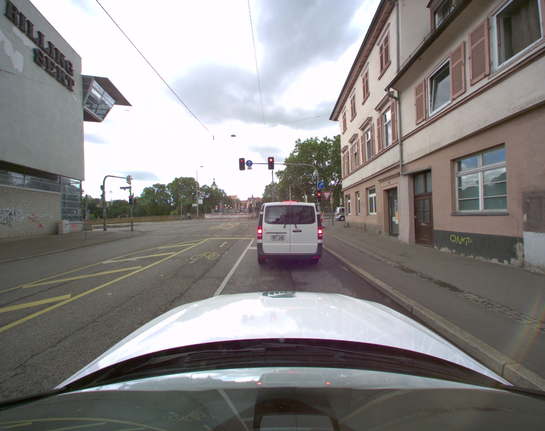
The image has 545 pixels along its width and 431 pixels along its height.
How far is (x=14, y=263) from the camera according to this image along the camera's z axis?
7342 millimetres

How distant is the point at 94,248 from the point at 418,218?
15378 millimetres

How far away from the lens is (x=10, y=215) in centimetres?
1298

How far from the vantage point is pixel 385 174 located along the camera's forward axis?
11013 millimetres

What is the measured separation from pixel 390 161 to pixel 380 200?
2341mm

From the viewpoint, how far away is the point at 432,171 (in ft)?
24.9

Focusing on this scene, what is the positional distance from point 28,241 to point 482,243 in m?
22.8

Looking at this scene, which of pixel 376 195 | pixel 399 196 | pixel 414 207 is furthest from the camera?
pixel 376 195

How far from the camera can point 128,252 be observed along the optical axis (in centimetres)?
837

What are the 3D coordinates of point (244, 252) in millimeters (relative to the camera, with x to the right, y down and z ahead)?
(-1259, 1470, 7943)

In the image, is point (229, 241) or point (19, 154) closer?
point (229, 241)

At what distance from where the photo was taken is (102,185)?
21043 mm

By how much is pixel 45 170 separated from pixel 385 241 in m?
22.3

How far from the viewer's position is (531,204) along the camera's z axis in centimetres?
470

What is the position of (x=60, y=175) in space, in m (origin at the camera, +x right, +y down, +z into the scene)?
(-16.54, -2.91, 15.59)

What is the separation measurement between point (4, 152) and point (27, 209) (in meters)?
4.21

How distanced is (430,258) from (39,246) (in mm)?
18340

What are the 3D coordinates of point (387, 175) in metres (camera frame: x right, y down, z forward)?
(5.71, -1.94, 10.43)

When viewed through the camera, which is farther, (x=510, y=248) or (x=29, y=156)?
(x=29, y=156)

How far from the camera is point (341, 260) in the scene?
6.37 m

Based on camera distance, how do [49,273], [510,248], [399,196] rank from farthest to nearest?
[399,196]
[49,273]
[510,248]

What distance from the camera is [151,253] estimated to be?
7997 mm

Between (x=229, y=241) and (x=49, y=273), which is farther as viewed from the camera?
(x=229, y=241)
